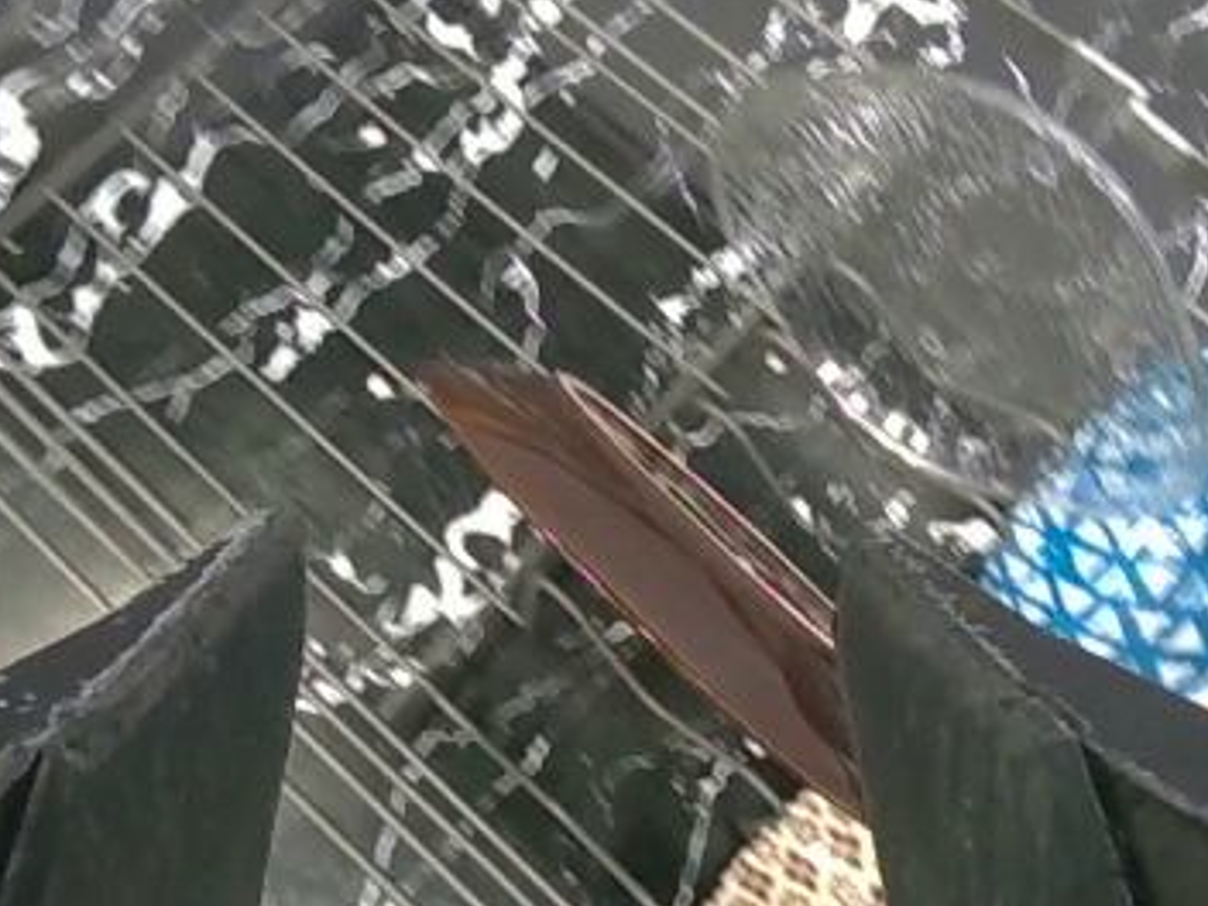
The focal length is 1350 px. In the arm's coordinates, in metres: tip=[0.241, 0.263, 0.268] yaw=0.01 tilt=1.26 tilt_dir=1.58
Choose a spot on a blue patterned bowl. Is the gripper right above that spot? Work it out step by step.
Blue patterned bowl: pixel (1182, 595)
Going straight down, the gripper lands at: (555, 786)
Gap right in the picture ≈ 0.171 m
Gap up in the picture ≈ 0.045 m
Picture right, in the arm's axes = (cos(yaw), sin(yaw)) = (cos(0.01), sin(0.01)) = (1.000, 0.010)
Picture up, in the arm's axes = (-sin(yaw), cos(yaw)) = (-0.010, 1.000)
Move = gap right · picture right + gap up · picture up = 0.171 · (1.000, 0.010) + 0.045 · (-0.010, 1.000) = (0.171, 0.047) m
Goal = tip + move = (0.241, 0.263) + (0.171, 0.047) = (0.412, 0.310) m
Distance to move = √(0.171² + 0.047²) = 0.177 m
Lined up (within 0.02 m)? 0.177 ≥ 0.02, so no
